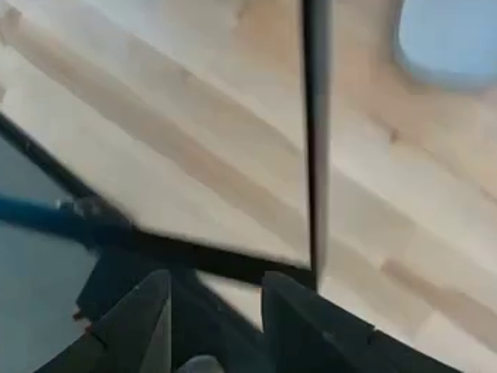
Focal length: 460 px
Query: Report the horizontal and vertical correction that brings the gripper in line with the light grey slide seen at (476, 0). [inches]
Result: 7.3 to the right; 3.2 up
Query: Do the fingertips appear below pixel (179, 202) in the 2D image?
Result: yes
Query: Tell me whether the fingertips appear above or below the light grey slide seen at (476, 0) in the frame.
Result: below
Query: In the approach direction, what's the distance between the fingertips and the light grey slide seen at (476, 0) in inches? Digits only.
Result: 9.4
